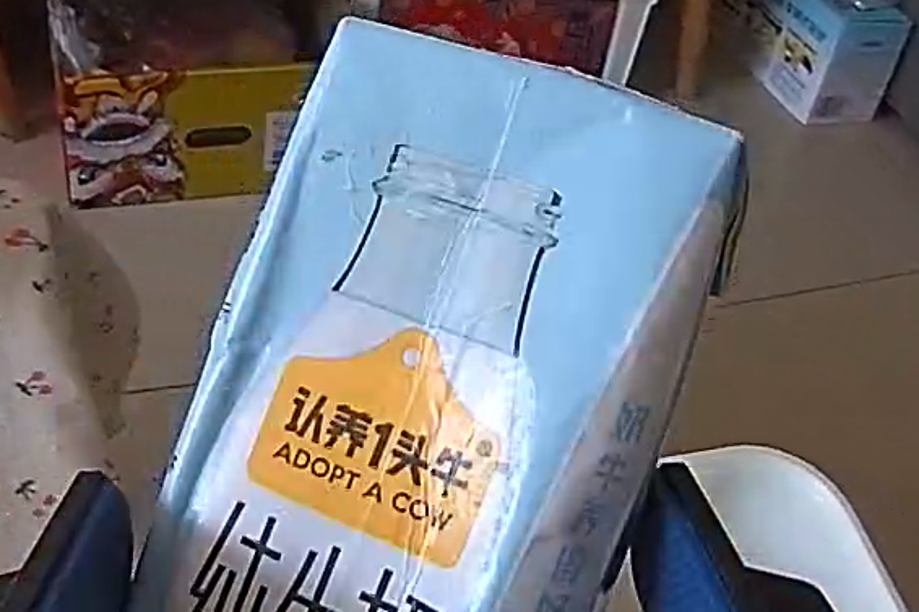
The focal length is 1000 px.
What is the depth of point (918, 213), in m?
1.04
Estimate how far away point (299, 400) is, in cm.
10.6
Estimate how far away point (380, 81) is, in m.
0.11
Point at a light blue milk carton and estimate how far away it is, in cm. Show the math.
Position in the image: (487, 249)
Opposite edges: (176, 445), (597, 603)
Size in pixels = √((597 - 176)² + (603 - 445)²) = 450 px
Physical size ≈ 4.8 cm
Distance = focal length · physical size / size in pixels = 1000 · 4.8 / 450 = 10.7 cm
